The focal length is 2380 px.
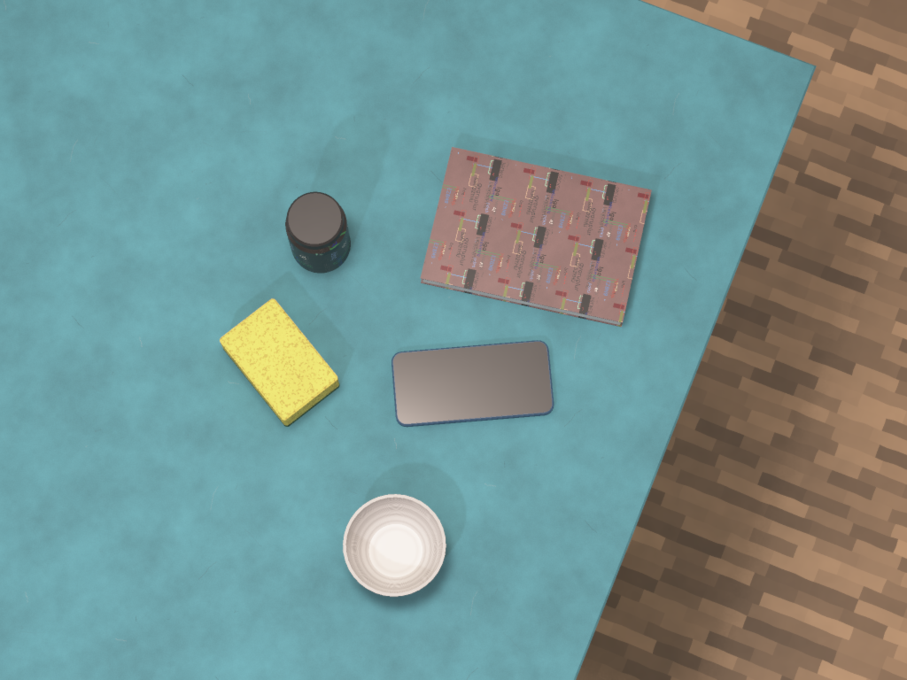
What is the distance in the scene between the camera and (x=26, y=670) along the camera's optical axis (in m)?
2.34

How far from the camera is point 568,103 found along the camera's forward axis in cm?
247.3

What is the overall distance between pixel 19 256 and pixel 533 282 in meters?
0.53

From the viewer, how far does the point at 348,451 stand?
2.39 meters

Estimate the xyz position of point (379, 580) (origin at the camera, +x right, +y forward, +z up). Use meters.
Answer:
(-0.073, 2.348, -0.238)

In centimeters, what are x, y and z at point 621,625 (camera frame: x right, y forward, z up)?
(22.3, 315.9, -38.0)

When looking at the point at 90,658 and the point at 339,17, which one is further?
the point at 339,17

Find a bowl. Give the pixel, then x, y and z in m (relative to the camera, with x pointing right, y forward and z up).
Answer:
[394,544], at (-0.059, 2.364, -0.204)

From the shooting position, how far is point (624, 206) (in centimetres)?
242.7

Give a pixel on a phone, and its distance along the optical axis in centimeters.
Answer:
[472, 383], 239.7 centimeters

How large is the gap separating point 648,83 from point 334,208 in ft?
1.23

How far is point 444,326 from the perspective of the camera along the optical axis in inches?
95.25

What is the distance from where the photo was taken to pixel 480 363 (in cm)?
240.1

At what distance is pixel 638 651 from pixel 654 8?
100.4cm

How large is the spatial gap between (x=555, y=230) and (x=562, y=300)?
74 millimetres

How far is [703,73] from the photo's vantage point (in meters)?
2.48

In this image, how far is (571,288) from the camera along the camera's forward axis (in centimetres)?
240.7
